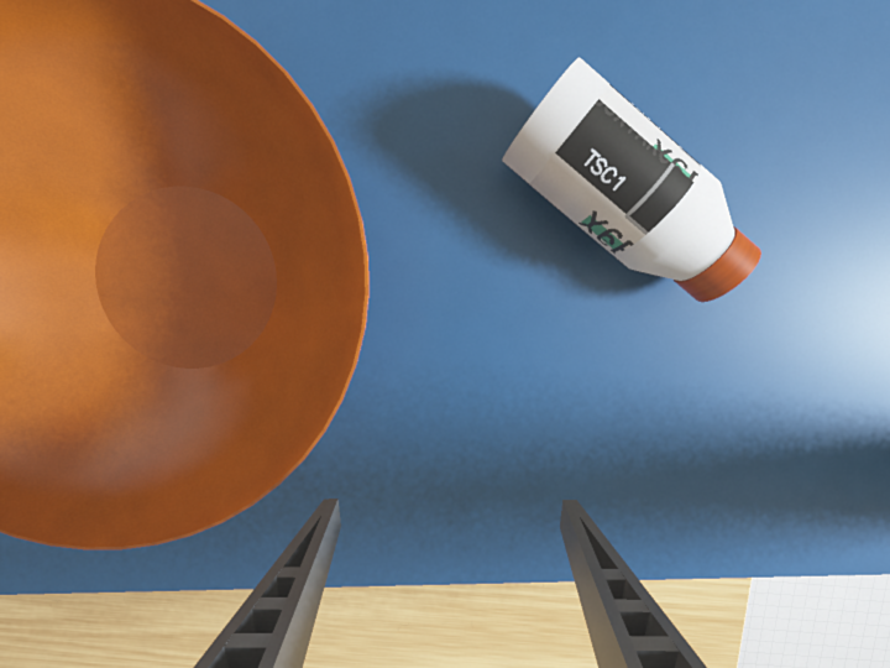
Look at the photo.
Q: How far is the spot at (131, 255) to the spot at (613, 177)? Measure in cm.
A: Approximately 21cm
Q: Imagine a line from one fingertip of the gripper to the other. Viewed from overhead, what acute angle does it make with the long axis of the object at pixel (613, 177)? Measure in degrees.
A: Approximately 39 degrees
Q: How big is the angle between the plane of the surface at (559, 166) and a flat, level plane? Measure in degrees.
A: Approximately 47 degrees
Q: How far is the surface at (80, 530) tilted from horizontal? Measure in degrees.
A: Approximately 80 degrees
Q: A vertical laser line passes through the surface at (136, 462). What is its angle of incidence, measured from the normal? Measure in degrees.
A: Approximately 48 degrees
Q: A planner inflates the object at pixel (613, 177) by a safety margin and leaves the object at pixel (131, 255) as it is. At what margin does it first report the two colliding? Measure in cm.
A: Approximately 6cm
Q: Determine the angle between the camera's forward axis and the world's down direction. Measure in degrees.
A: Approximately 6 degrees
